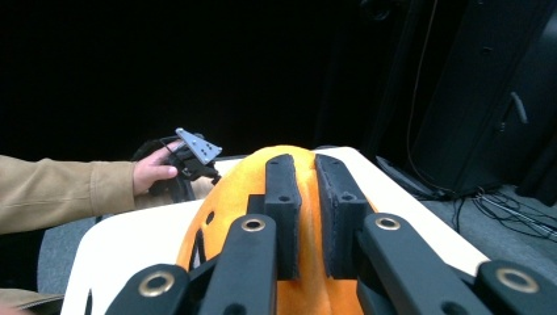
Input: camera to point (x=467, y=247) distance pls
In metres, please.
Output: 0.515 m or so.
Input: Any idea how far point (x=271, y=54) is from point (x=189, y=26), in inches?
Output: The distance is about 15.9 in.
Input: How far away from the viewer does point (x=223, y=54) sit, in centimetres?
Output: 133.0 cm.
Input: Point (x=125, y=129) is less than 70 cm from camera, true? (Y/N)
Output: N
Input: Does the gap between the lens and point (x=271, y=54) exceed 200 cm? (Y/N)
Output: N
